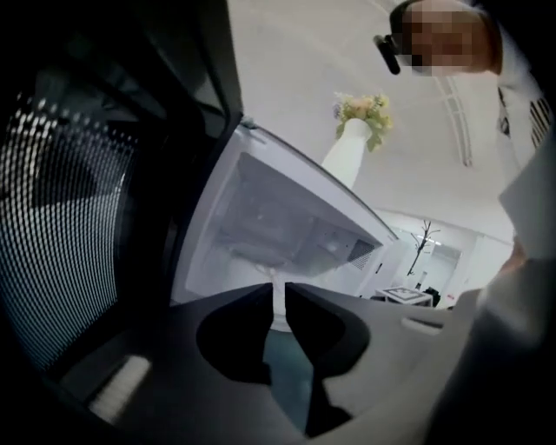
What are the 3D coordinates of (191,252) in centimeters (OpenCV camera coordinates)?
(-9.5, 3.4, 12.4)

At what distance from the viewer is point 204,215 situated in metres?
0.121

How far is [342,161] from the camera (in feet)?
0.880

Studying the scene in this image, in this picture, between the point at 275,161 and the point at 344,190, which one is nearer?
the point at 275,161

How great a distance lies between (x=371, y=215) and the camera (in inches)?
7.25

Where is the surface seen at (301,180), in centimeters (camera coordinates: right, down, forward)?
(2.4, -4.7, 14.5)

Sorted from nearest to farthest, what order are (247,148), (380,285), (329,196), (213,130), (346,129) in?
1. (213,130)
2. (247,148)
3. (329,196)
4. (380,285)
5. (346,129)

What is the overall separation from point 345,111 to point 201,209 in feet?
1.345

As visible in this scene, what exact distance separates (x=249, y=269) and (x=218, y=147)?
24.1 cm

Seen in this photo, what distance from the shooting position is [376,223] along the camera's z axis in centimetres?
19.2

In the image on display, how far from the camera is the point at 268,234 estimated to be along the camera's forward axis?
427mm

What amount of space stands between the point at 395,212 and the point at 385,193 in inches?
22.51

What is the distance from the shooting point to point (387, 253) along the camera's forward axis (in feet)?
0.712

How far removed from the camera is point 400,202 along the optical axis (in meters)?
2.331

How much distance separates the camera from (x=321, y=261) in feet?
1.127

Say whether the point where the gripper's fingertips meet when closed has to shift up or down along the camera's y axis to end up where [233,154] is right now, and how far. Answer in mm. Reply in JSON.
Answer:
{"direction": "up", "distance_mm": 121}

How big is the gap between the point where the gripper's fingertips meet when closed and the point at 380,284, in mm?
226

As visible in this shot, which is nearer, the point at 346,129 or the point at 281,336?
the point at 281,336

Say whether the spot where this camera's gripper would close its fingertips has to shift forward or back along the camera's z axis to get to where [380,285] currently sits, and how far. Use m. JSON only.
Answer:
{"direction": "forward", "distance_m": 0.097}

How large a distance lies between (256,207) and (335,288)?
12.02 inches

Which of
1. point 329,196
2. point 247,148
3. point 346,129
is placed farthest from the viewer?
point 346,129

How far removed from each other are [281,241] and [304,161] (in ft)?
1.097

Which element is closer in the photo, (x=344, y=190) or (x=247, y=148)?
(x=247, y=148)

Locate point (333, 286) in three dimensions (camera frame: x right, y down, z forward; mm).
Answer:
(123, 153, 275)

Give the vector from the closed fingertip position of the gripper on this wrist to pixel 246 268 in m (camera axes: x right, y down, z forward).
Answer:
(-0.081, 0.050, 0.157)

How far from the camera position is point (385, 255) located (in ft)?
0.713
